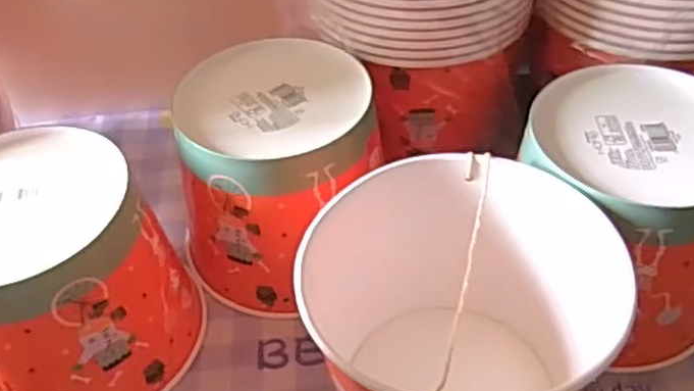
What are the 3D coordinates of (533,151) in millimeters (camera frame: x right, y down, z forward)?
(110, -26, 422)

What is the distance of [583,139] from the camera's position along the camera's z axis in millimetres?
434

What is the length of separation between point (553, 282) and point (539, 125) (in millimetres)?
96

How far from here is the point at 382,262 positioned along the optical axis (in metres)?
0.42

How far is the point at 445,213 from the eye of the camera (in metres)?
0.42

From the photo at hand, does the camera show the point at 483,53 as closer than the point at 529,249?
No

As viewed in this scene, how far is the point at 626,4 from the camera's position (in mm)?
453

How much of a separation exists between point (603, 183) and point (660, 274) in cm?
6.1

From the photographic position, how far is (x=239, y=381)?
1.527 feet

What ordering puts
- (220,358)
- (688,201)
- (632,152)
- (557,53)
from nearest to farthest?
(688,201) → (632,152) → (220,358) → (557,53)

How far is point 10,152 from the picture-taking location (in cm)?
44.1

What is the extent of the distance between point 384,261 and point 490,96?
177mm

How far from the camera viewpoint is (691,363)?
18.13 inches

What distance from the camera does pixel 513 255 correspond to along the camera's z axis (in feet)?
1.43

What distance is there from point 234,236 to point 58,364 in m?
0.13

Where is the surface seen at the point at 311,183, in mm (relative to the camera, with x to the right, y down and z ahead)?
(-22, -8, 439)

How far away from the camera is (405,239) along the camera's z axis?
1.387ft

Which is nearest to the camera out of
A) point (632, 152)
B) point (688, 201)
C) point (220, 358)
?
point (688, 201)

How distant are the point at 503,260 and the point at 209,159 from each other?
19.2cm

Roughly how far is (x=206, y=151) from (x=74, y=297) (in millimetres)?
114

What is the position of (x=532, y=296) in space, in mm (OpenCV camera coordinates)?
(114, 62, 437)

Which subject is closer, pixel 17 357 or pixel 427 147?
pixel 17 357

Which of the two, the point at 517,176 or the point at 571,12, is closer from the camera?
the point at 517,176
